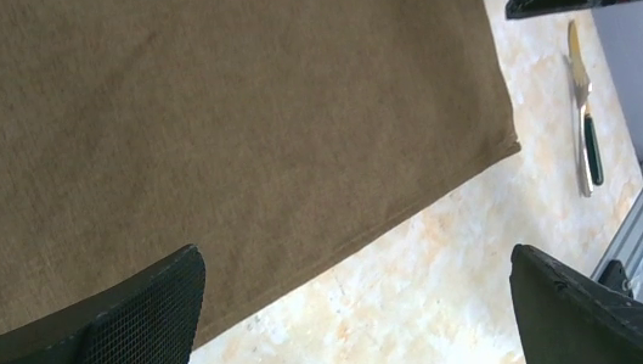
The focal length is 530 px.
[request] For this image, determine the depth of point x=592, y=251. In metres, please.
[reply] 0.611 m.
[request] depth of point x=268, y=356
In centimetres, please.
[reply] 34.8 cm.
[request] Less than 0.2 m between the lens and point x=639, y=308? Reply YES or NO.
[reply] YES.
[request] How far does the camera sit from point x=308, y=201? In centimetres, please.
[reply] 37.2 cm.
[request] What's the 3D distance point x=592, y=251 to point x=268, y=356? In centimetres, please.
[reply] 44.9 cm.
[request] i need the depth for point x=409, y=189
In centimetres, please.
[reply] 43.2 cm.
